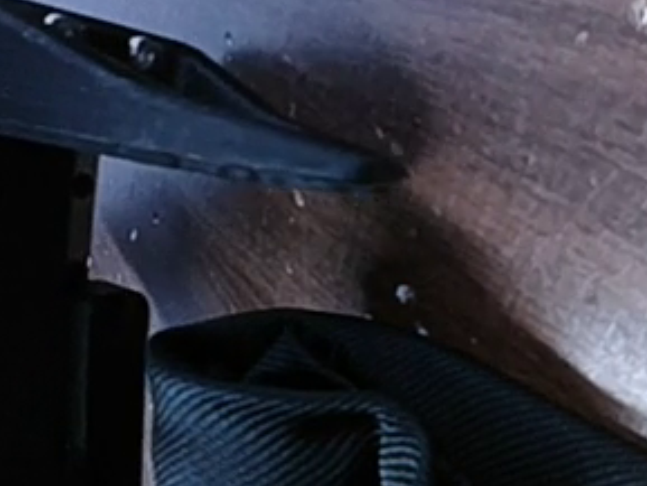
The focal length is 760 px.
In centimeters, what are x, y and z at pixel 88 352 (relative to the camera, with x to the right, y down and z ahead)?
(-4.9, 2.3, 15.1)

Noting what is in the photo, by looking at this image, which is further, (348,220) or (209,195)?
(209,195)

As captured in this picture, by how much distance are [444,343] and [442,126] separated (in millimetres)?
30

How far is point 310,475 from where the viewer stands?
0.288ft

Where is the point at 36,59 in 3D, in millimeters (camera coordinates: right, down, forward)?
(-43, -26, 105)

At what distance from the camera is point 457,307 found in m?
0.10

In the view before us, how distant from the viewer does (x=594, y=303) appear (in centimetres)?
8.3

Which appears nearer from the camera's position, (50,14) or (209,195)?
(50,14)

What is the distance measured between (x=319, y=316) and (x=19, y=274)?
0.06m

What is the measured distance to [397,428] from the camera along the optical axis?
0.09 metres

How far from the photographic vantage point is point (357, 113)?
0.394 ft

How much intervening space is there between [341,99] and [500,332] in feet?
0.16

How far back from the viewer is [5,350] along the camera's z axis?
0.446 feet

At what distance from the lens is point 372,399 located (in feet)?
0.29

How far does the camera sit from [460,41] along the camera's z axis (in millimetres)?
99

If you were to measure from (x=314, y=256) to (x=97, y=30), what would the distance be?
5.6 cm

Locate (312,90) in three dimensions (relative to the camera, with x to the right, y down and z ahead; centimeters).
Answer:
(-0.2, -2.6, 13.1)

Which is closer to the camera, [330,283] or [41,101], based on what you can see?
[41,101]

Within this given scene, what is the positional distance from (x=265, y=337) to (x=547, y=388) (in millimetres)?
41

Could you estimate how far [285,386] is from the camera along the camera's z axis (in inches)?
4.12

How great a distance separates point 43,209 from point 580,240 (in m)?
0.10

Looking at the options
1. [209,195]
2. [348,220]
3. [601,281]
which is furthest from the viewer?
[209,195]

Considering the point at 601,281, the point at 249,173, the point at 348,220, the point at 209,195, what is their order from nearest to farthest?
the point at 601,281
the point at 249,173
the point at 348,220
the point at 209,195
